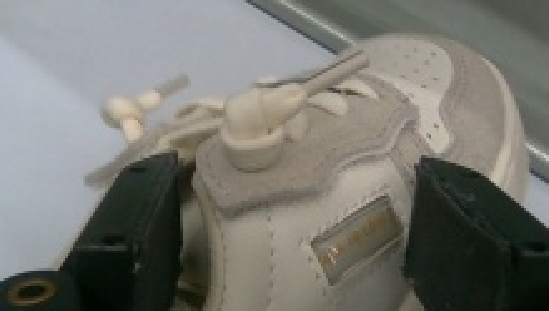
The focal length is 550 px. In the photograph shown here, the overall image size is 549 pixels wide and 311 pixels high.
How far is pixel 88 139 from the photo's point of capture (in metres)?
0.185

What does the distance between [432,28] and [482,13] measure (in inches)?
1.21

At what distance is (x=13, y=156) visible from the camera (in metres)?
0.176

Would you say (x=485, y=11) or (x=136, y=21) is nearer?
(x=136, y=21)

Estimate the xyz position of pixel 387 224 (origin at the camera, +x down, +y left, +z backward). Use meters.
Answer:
(0.013, -0.020, -0.100)

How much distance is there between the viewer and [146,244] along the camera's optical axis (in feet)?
0.243

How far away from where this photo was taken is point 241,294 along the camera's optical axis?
0.288 ft

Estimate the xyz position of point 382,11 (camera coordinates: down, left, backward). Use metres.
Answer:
(-0.064, -0.048, -0.248)

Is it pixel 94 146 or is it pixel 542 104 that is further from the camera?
pixel 542 104

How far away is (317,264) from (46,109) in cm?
13.6

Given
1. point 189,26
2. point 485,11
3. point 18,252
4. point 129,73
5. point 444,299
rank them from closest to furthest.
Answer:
point 444,299, point 18,252, point 129,73, point 189,26, point 485,11

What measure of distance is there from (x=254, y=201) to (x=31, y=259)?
9.6 centimetres

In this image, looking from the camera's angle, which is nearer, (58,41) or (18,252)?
(18,252)

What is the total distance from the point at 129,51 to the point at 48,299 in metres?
0.163

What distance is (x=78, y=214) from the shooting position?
16.8 cm

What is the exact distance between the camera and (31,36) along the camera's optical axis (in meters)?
0.208

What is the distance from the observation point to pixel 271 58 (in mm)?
224

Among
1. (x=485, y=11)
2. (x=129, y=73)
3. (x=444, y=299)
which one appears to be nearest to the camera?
(x=444, y=299)

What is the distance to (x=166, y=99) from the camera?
202 millimetres

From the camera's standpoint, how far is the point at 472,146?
0.117m

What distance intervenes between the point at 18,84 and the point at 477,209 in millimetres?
170

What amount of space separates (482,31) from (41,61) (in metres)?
0.189

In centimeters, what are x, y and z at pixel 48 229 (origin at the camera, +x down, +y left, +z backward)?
(2.3, 7.0, -16.3)
